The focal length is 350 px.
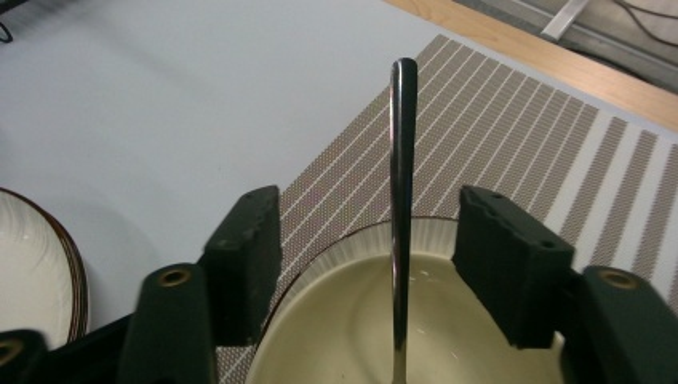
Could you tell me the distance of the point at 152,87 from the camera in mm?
282

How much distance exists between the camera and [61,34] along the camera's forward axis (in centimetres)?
31.0

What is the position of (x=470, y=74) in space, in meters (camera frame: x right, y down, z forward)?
(0.116, -0.102, 0.301)

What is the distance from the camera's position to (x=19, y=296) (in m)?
0.18

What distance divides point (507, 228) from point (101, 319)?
21.5cm

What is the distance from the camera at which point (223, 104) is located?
27.5cm

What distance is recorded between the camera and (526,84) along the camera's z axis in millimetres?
298

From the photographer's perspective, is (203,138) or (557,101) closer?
(203,138)

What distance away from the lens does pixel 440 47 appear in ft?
1.04

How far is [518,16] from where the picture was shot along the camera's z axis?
138.5cm

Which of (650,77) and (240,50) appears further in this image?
(650,77)

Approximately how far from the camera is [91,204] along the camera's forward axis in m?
0.23

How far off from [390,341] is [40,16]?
16.22 inches

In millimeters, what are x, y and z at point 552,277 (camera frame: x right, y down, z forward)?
(44, 18, 71)

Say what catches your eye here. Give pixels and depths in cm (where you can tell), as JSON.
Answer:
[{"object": "bowl", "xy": [360, 320], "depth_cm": 16.8}, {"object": "thin dark utensil handle", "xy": [400, 160]}]

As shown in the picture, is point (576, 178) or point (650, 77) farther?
point (650, 77)

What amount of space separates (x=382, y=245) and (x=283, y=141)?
11.4cm
